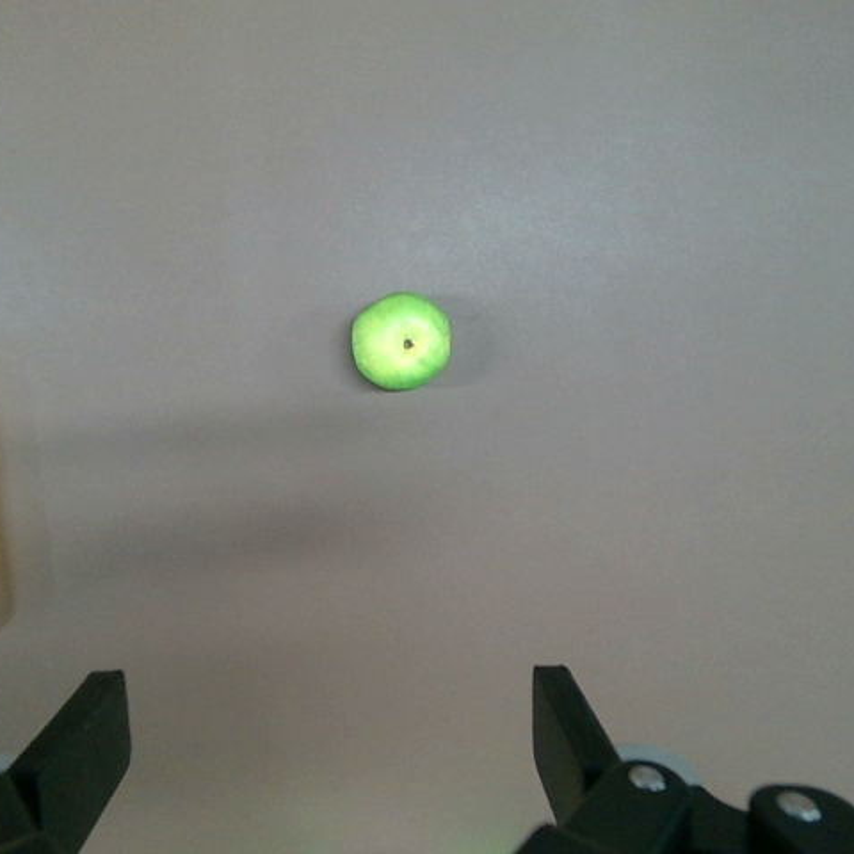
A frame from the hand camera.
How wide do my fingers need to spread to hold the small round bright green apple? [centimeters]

7.5 centimeters wide.

